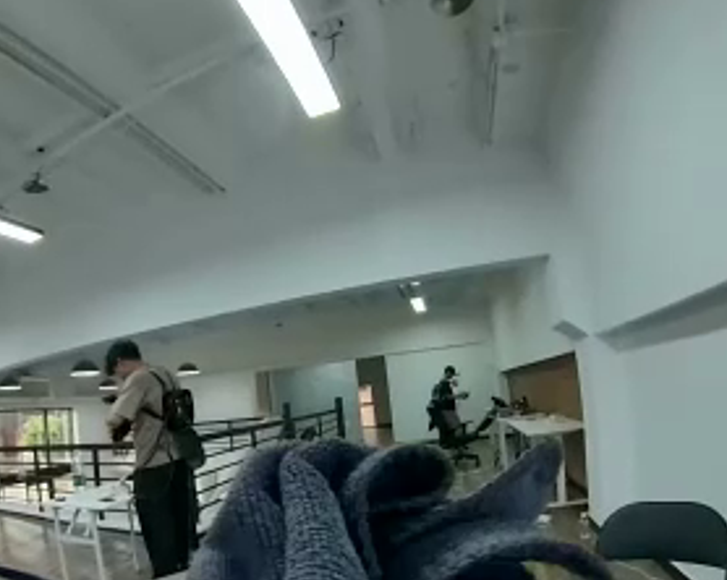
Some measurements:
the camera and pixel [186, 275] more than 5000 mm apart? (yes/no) no
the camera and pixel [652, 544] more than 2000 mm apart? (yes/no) no
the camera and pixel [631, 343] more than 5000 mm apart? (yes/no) no
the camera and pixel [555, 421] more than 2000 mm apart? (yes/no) yes
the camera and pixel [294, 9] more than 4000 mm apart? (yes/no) no
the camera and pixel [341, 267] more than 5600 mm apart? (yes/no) no
